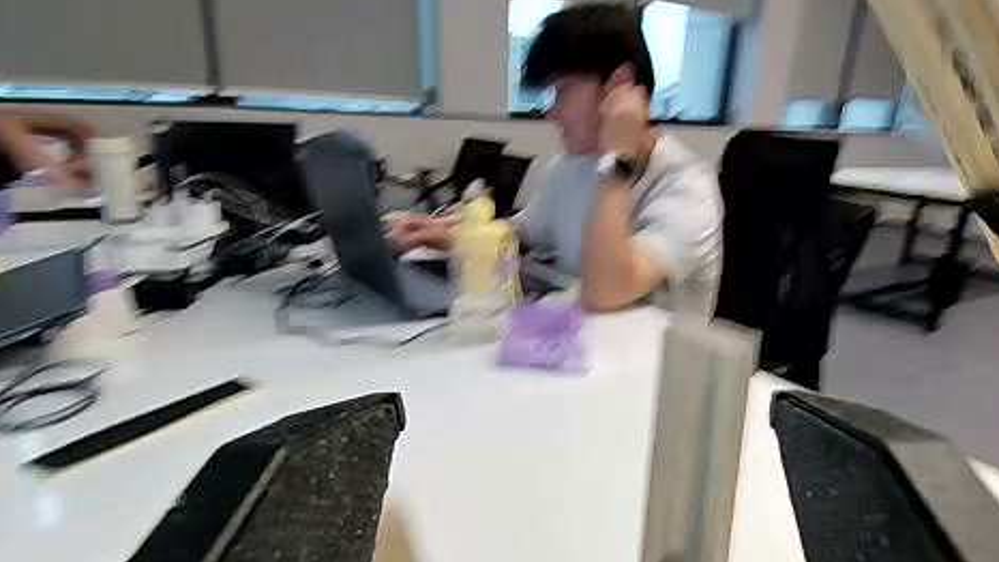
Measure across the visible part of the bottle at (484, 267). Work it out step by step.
Physical span ~ 8.1 cm
Edges: (452, 266), (514, 268)
Span in the image = sqrt((514 - 452)**2 + (268 - 266)**2) = 62 px
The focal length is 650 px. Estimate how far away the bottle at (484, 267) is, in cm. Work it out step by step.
Depth = focal length * physical span / span in the image = 650 * 8.1 / 62 = 84.9 cm
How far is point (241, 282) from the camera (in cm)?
105.5
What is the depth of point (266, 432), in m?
0.08
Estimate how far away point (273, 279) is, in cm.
107.4
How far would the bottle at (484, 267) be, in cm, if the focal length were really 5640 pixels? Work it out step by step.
Depth = focal length * physical span / span in the image = 5640 * 8.1 / 62 = 736.8 cm
